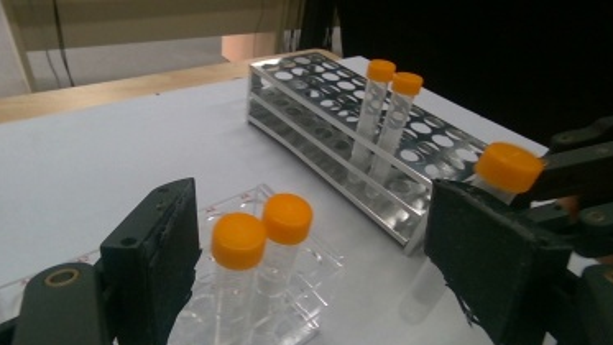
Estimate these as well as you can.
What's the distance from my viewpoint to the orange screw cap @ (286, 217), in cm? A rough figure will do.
14 cm
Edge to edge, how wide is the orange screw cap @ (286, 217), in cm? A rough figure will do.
2 cm
